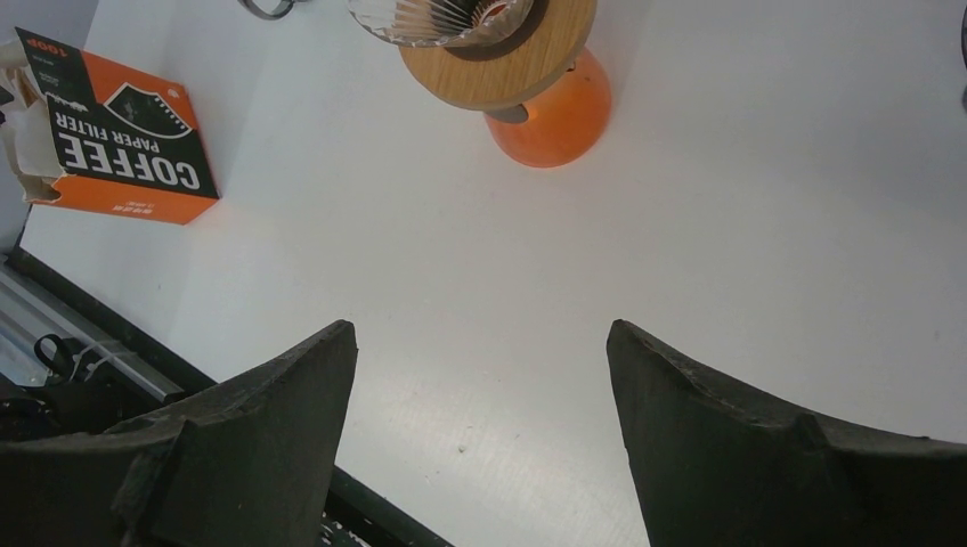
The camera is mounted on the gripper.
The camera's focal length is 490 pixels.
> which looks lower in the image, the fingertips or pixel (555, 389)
In the image, pixel (555, 389) appears lower than the fingertips.
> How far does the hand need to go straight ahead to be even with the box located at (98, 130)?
Around 25.1 cm forward.
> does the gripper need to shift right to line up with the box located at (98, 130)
nope
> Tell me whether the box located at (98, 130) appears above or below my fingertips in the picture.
The box located at (98, 130) appears above the fingertips in the picture.
